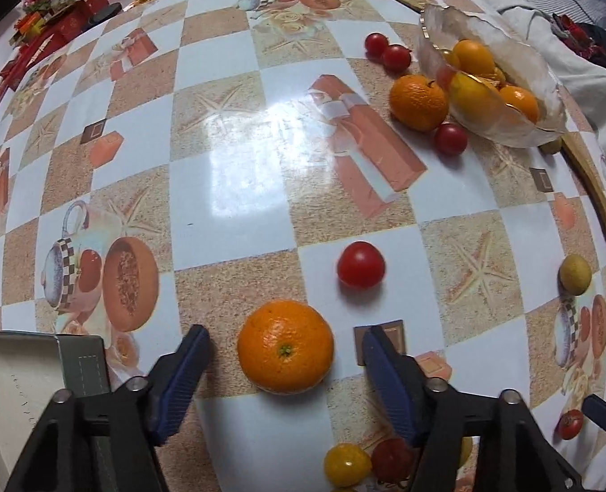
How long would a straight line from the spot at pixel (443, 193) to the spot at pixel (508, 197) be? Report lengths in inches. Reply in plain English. Somewhere around 2.1 in.
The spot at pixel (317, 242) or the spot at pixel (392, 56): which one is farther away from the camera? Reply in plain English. Probably the spot at pixel (392, 56).
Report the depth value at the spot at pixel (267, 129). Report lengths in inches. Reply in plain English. Roughly 5.9 in.
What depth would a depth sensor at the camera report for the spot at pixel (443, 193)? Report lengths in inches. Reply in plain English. Estimated at 5.5 in.
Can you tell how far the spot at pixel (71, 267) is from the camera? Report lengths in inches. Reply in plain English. Looks like 5.1 in.
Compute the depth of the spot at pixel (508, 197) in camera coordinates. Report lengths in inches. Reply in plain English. Roughly 5.6 in from the viewpoint.
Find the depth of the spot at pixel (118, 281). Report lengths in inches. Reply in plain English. The depth is 5.1 in.
